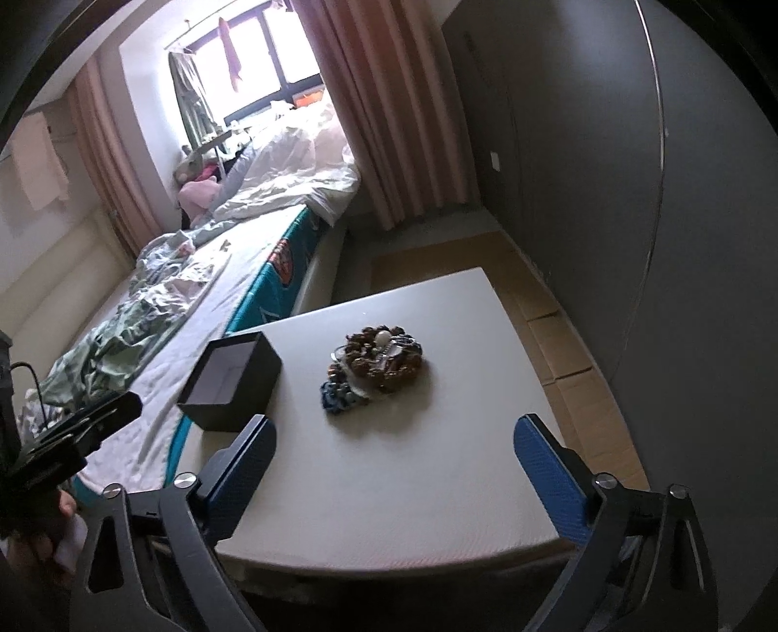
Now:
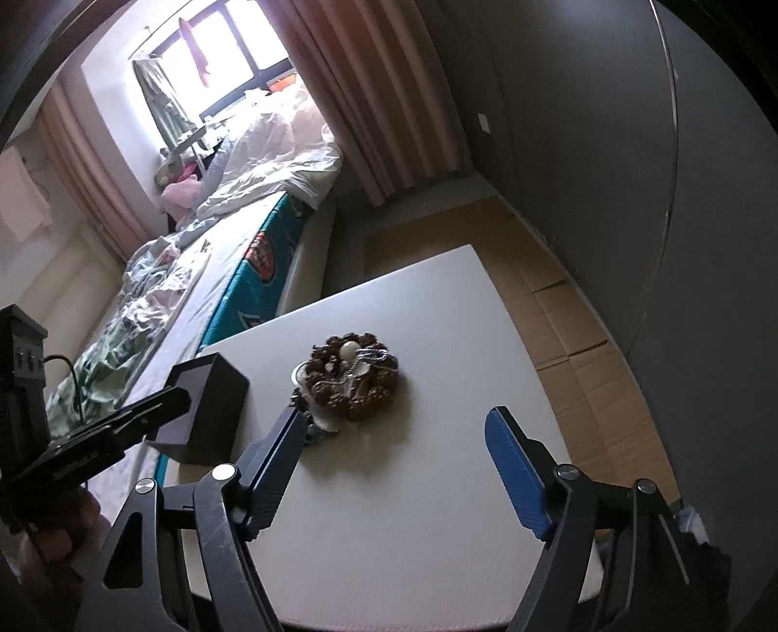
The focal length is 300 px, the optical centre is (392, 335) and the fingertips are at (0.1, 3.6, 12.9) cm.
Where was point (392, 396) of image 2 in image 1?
[417, 374]
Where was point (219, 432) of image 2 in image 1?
[256, 399]
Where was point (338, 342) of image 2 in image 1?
[373, 331]
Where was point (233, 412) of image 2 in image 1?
[268, 384]
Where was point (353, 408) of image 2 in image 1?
[388, 379]
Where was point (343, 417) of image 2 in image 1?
[375, 389]
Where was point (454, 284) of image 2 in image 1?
[466, 298]
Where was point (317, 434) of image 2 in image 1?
[352, 401]
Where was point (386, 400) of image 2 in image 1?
[413, 376]
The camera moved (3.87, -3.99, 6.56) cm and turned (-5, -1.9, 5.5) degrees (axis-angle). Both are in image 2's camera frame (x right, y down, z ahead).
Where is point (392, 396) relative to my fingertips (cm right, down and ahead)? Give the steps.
In image 1: (417, 374)
Lens distortion: small
Without the rotation = (417, 374) rotated by (5, 1.9, -5.5) degrees = (429, 345)
Parallax in y = 345 - 396 = -51 px
Pixels from centre = 345 - 335 = 10 px
Depth = (focal length * move down - pixels from centre * move ahead) / parallax = (300 * (-3.99) - 10 * 6.56) / (-51) = (-1197 - 65.6) / (-51) = -1262.6 / (-51) = 24.8 cm
Right of the camera = (x - centre x) * depth / focal length = (392 - 392) * 24.8 / 300 = 0.0 cm
Down from the camera = (y - centre y) * depth / focal length = (396 - 335) * 24.8 / 300 = 5.0 cm
Offset = (right, down, depth) - fingertips = (0.0, 5.0, 24.8) - (0.1, 3.6, 12.9) = (-0.1, 1.4, 11.9) cm
Would the fingertips close on that exact spot? no
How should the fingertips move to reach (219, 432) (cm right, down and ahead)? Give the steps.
In image 1: (256, 399)
Lens distortion: too large to triangulate
Estimated depth ~ 26.3 cm
Right of the camera ~ -18.0 cm
Down from the camera ~ 10.1 cm
Offset = (right, down, depth) - fingertips = (-18.0, 10.1, 26.3) - (0.1, 3.6, 12.9) = (-18.1, 6.5, 13.4) cm
Would the fingertips close on that exact spot? no
